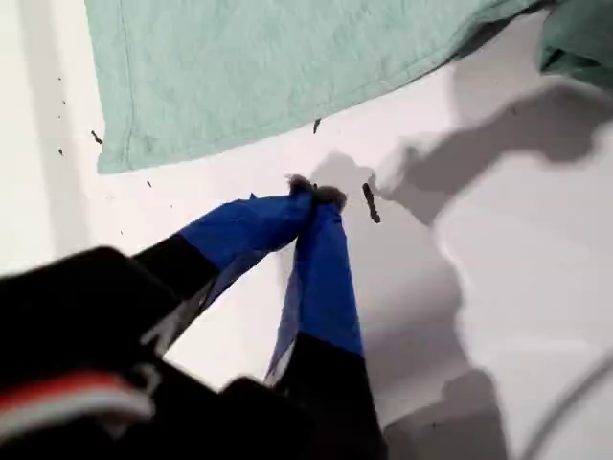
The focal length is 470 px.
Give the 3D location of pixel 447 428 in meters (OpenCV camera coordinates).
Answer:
(0.051, 0.071, 0.168)

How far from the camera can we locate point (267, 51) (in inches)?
7.24

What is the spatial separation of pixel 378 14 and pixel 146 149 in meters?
0.124

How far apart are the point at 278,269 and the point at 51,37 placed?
0.172 metres

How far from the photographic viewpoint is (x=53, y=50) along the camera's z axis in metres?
0.245

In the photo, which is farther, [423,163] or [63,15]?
[63,15]

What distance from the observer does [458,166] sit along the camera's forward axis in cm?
15.1

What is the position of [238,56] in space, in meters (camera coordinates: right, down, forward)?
(-0.026, -0.071, 0.191)

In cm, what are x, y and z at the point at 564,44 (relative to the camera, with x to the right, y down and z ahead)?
(7.1, -5.1, 12.9)

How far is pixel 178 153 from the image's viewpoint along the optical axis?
0.214 m

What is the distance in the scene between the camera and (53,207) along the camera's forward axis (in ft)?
0.872

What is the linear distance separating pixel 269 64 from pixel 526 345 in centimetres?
13.6

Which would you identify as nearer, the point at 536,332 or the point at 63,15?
the point at 536,332

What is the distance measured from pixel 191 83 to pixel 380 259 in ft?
0.369

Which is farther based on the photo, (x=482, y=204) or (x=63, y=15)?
(x=63, y=15)

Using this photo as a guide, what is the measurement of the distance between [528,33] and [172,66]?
14.4cm

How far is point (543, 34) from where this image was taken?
0.133 meters

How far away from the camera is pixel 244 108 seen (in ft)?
0.635

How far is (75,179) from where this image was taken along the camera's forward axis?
254 mm

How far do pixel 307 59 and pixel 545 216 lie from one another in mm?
99

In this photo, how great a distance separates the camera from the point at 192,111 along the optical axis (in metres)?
0.207
